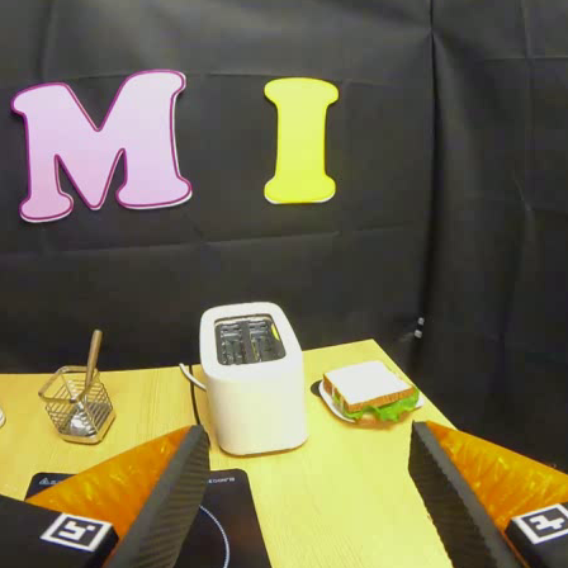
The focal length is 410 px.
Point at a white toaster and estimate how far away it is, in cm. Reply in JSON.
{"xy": [247, 337], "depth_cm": 54.7}
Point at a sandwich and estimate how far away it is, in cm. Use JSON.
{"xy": [372, 394], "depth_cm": 54.7}
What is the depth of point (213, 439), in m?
0.521
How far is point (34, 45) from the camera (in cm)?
60.7
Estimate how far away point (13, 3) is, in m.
0.548
